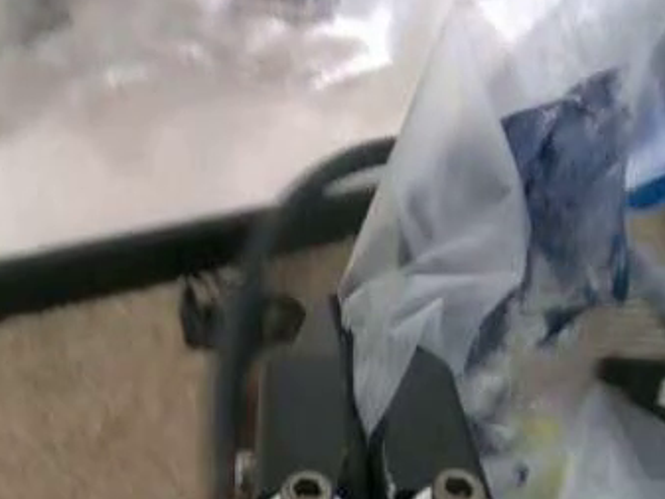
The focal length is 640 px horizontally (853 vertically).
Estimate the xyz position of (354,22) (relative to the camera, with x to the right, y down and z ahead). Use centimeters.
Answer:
(1.4, -11.5, 45.4)

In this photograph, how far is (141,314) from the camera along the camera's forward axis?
21.98 inches

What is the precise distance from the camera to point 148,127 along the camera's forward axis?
49.1 cm

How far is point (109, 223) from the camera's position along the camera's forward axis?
522 mm

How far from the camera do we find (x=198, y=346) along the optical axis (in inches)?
22.05

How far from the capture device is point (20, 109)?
355 mm

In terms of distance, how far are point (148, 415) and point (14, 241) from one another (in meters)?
0.15

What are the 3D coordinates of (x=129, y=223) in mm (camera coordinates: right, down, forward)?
(-171, -16, 532)

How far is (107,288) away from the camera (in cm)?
54.7

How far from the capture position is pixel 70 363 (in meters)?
0.51

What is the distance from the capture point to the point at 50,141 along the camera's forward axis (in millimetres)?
457

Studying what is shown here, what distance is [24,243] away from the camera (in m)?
0.49

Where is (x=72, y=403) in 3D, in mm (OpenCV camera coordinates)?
(-209, 92, 493)

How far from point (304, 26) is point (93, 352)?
0.869 ft
